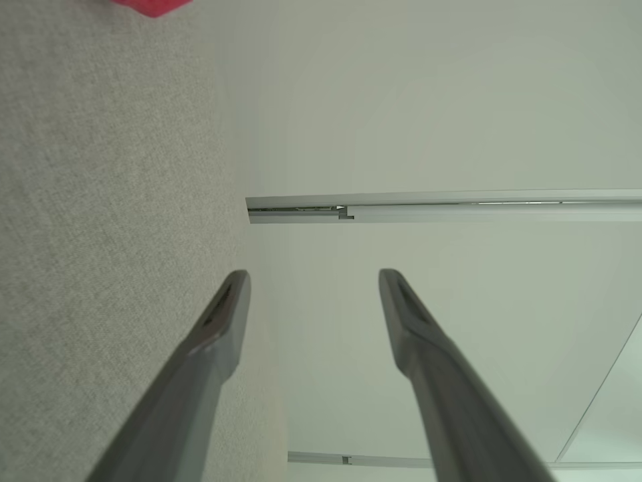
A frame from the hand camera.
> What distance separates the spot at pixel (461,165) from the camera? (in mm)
683 mm.
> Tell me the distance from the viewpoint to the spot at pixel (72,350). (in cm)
13.1 cm.
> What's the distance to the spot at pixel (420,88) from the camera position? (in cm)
61.8 cm.
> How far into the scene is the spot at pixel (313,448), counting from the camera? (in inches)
46.7 in.
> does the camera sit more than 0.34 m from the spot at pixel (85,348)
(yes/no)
No.
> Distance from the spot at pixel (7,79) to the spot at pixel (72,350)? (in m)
0.104 m.
